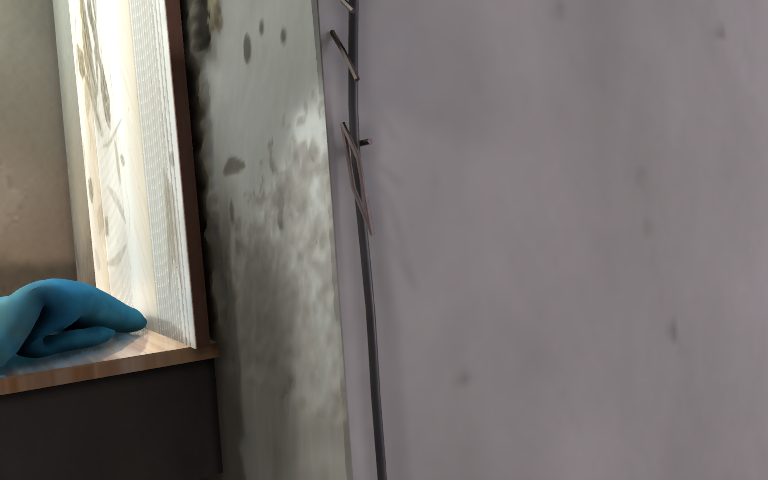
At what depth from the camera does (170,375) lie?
432mm

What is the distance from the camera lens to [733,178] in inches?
17.97

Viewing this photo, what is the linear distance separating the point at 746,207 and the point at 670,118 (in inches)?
3.70

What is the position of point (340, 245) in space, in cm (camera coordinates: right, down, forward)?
(-1.9, 0.2, 30.3)

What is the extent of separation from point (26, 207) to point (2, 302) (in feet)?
1.639

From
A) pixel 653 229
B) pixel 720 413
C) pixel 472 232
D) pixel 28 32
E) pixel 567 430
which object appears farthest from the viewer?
pixel 28 32

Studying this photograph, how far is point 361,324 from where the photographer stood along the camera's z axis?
30.8 cm

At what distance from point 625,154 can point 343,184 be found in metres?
0.184

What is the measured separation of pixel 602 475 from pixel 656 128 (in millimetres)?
201

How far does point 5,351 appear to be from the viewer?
37.9 cm

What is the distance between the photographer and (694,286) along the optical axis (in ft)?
1.425

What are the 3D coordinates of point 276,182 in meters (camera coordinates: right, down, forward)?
(-0.052, -0.028, 0.344)

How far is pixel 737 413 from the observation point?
45.8 cm

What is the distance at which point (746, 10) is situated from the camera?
465mm

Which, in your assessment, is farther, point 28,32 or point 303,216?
point 28,32

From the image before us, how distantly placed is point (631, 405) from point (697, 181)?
0.144 metres

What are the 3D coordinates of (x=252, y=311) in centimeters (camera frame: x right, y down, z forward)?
(-7.2, 3.9, 38.5)

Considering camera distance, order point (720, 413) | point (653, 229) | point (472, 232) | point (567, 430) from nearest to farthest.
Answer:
point (472, 232), point (567, 430), point (653, 229), point (720, 413)

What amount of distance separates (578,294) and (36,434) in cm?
30.8

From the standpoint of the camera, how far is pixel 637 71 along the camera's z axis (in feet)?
1.334

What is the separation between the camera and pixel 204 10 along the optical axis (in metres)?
0.406

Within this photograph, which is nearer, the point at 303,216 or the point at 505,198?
the point at 303,216
